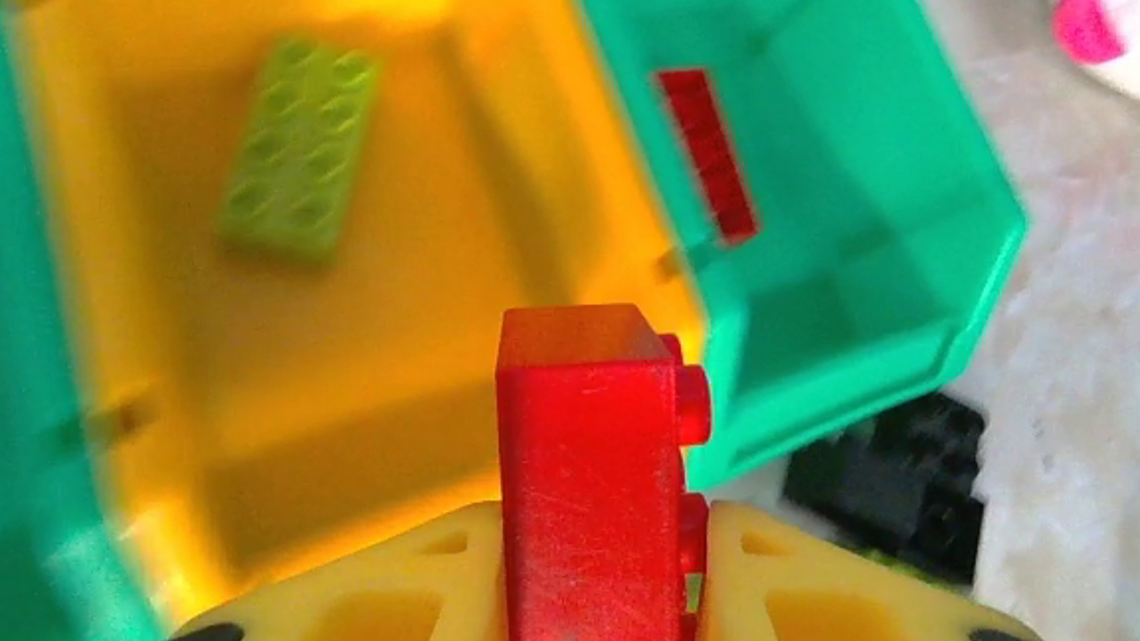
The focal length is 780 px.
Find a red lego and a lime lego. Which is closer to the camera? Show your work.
Red lego: at (709, 151), depth ~ 26.9 cm
Lime lego: at (297, 147), depth ~ 22.0 cm
Depths: 22.0 < 26.9
Closer to the camera: lime lego
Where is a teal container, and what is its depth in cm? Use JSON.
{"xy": [867, 80], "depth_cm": 26.4}
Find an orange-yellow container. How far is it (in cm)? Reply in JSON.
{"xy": [95, 80], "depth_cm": 15.9}
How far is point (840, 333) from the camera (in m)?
0.291
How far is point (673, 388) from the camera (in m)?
0.083
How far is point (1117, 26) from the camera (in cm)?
34.8
